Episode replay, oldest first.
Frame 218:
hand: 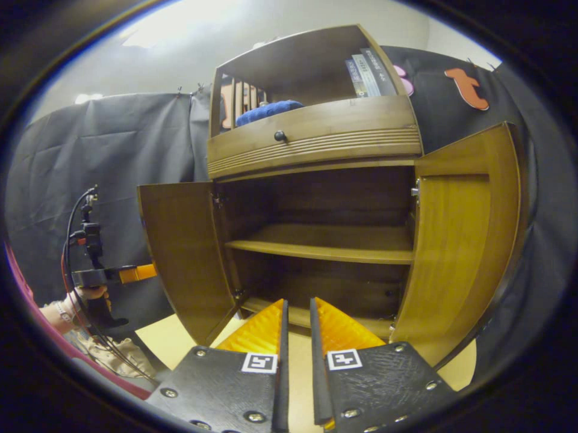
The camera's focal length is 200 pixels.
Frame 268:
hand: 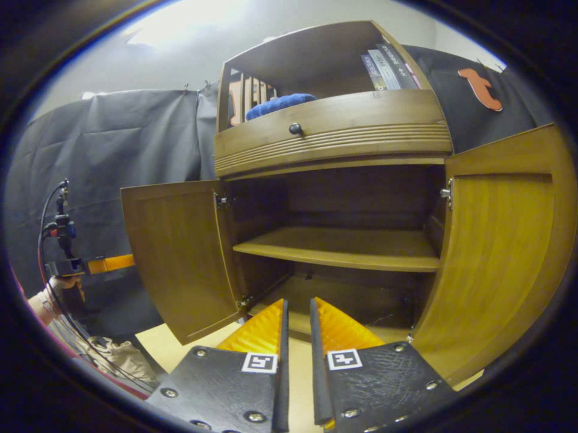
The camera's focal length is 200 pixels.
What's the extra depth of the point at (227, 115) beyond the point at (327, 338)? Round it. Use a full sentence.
The depth of the point at (227, 115) exceeds that of the point at (327, 338) by 36 cm.

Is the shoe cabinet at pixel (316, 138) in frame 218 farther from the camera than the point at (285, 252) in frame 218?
No.

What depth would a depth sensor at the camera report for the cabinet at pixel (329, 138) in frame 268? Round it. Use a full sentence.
From where the picture was taken, the cabinet at pixel (329, 138) in frame 268 is about 30 cm away.

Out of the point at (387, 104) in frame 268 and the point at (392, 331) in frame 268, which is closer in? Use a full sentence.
For the point at (387, 104) in frame 268 versus the point at (392, 331) in frame 268, closer to the camera is the point at (387, 104) in frame 268.

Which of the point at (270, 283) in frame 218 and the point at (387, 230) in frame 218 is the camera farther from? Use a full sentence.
From the camera's viewpoint, the farther of the point at (270, 283) in frame 218 and the point at (387, 230) in frame 218 is the point at (270, 283) in frame 218.

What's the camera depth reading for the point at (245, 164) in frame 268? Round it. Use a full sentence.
The point at (245, 164) in frame 268 is at a depth of 40 cm.

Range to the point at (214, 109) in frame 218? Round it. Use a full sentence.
The point at (214, 109) in frame 218 sits 46 cm from the camera.

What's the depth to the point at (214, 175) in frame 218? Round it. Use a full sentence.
Looking through the camera, the point at (214, 175) in frame 218 is about 48 cm away.

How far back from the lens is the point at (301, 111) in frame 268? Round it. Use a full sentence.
As far as I can tell, the point at (301, 111) in frame 268 is 31 cm from the camera.

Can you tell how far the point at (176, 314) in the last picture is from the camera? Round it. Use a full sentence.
The estimated depth of the point at (176, 314) in the last picture from the camera is 36 cm.

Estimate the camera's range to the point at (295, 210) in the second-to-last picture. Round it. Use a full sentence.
Along the camera's viewing axis, the point at (295, 210) in the second-to-last picture is 74 cm out.

